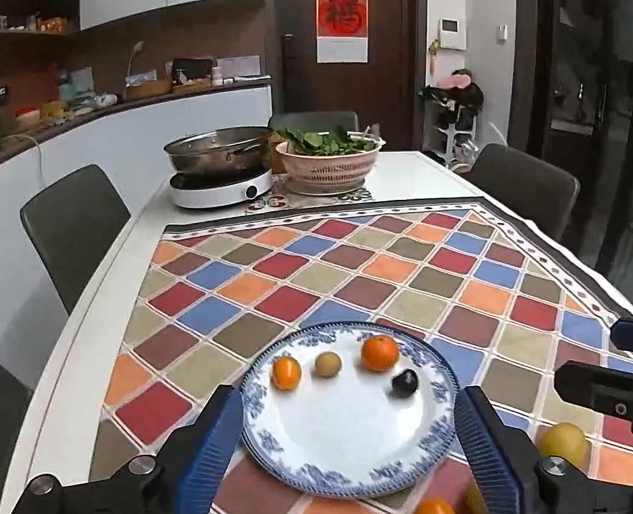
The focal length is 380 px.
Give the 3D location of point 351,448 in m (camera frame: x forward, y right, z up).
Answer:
(0.298, 0.029, -0.167)

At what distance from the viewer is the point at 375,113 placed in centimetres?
239.9

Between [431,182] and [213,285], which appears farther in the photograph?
[431,182]

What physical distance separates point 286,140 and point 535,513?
0.948 m

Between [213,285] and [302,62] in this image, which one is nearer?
[213,285]

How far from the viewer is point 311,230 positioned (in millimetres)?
701

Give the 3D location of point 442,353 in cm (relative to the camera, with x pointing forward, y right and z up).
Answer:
(40.0, 14.3, -10.9)

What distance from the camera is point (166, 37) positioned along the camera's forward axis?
1.781 m

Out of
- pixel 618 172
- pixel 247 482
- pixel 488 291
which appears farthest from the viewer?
pixel 618 172

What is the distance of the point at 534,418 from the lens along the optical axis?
303 mm

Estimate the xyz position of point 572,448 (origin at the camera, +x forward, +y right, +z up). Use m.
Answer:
(0.226, 0.208, -0.154)

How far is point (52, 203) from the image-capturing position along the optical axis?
0.728m

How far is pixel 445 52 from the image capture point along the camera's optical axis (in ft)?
6.813

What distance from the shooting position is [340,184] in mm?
839

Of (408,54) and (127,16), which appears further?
(408,54)

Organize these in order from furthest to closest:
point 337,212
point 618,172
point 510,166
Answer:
1. point 618,172
2. point 510,166
3. point 337,212

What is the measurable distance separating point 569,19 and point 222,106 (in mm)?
2291

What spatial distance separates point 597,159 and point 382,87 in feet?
4.786

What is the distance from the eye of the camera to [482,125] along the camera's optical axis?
6.697ft

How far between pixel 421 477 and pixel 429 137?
2340 mm

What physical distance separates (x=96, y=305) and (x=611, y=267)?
1.775m

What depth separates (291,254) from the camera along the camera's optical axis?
624 mm
